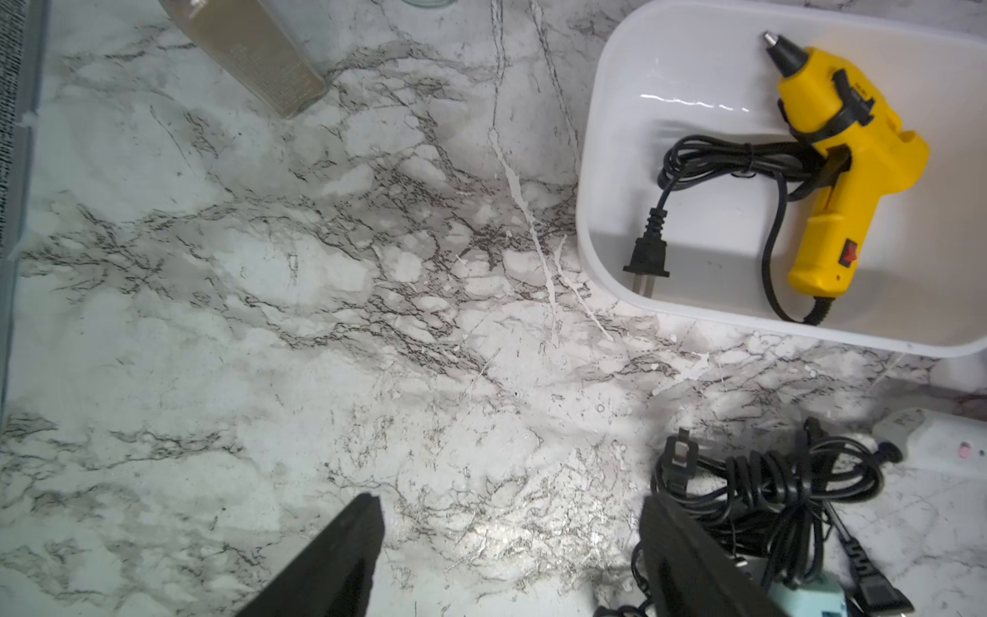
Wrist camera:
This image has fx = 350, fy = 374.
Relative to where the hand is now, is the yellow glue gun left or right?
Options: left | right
right
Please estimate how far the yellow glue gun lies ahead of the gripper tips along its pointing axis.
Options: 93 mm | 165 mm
165 mm
